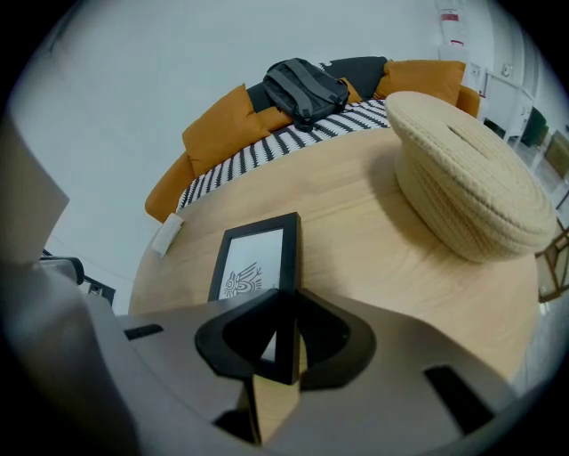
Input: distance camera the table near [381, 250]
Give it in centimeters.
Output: 12.5 cm
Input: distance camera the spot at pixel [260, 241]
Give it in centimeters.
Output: 14.7 cm
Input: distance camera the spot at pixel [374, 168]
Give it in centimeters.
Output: 18.3 cm
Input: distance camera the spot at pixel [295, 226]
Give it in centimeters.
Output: 13.8 cm
